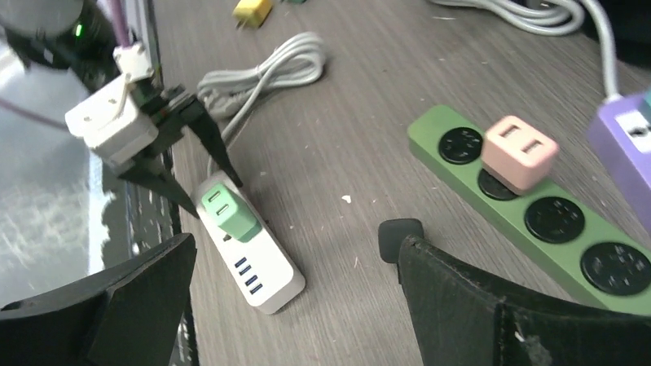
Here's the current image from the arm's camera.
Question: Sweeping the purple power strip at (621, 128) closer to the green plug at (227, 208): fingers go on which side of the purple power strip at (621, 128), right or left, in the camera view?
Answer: right

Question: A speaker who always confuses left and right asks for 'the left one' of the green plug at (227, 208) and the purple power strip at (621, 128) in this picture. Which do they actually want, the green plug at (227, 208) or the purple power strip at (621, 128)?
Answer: the purple power strip

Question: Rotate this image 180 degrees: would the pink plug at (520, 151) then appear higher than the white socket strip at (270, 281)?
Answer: no

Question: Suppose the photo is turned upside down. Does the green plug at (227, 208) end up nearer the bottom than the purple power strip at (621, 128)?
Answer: no

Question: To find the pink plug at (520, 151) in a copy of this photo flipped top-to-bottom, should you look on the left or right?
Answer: right

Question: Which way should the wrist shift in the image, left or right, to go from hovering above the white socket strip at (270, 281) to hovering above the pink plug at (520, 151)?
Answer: right

